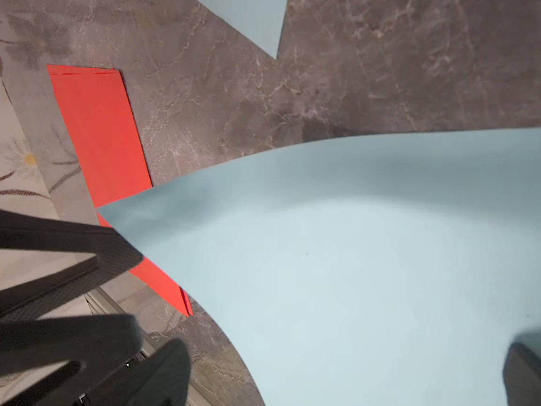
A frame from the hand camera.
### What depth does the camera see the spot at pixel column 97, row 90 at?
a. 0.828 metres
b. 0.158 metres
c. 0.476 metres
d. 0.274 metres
d.

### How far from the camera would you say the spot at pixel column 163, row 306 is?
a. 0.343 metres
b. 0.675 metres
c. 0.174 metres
a.

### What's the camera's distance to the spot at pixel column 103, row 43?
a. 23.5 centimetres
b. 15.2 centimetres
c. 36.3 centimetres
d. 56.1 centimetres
a.

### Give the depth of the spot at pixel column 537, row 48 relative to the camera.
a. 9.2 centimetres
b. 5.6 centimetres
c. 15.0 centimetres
b.

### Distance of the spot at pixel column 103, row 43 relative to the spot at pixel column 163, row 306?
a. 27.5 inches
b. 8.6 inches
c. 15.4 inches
b.

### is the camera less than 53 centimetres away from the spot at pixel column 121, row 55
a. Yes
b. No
a.

